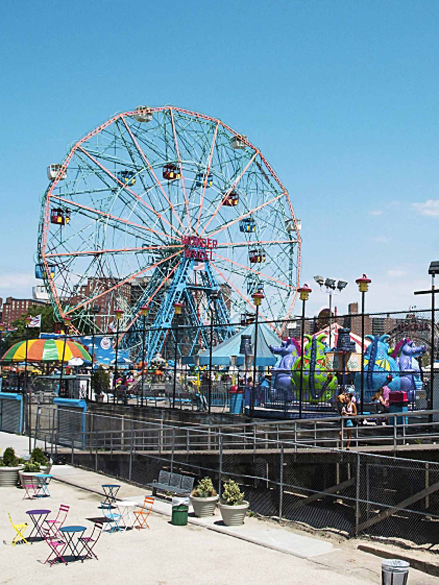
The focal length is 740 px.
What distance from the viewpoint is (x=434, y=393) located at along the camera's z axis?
2128 centimetres

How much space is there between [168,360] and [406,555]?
150 feet

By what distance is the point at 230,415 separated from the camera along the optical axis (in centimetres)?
2614

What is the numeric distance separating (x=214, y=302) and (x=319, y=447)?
48.2 meters

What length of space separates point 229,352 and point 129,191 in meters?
26.3

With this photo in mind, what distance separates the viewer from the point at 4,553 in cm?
1321

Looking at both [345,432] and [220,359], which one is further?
[220,359]

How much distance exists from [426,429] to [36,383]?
974 inches

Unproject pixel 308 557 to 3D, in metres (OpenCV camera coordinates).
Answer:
(1.57, 4.67, 12.98)

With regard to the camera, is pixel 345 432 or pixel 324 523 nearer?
pixel 324 523

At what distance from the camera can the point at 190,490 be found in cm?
1747

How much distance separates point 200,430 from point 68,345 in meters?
22.4

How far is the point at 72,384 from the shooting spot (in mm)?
38188

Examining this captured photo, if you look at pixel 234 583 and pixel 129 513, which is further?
pixel 129 513

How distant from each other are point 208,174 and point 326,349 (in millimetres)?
32084

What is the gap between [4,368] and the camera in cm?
6462

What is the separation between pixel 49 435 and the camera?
29953 millimetres

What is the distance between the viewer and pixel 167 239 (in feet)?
202

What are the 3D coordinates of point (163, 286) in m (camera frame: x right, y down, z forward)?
(-4.86, -0.55, 63.38)

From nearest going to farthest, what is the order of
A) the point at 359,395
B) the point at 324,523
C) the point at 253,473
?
the point at 324,523 < the point at 253,473 < the point at 359,395

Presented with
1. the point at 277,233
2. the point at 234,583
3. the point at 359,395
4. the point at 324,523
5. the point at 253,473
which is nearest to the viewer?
the point at 234,583

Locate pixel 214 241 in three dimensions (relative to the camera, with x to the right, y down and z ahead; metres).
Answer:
(-0.46, -4.40, 63.88)

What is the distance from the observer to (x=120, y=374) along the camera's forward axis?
50031mm
